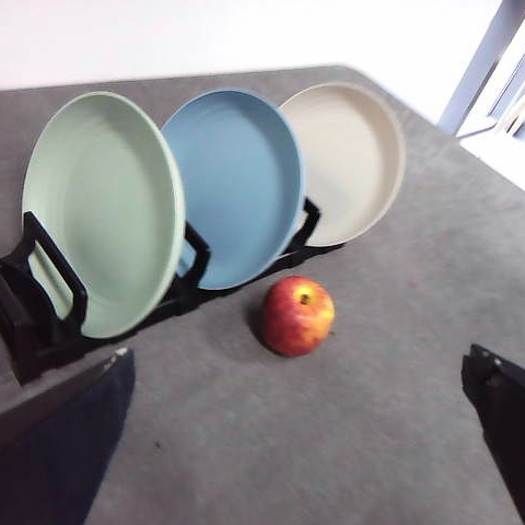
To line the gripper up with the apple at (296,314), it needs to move 4 millimeters left.
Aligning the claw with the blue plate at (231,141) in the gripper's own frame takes 72 millimeters left and 10 millimeters up.
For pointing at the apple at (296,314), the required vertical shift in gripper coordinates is down.
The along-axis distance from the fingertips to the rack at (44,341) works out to 253 millimeters.
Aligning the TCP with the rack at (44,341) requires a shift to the left.
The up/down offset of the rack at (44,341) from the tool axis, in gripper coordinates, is 136 millimeters down.
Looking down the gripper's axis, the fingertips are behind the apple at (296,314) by 302 millimeters.
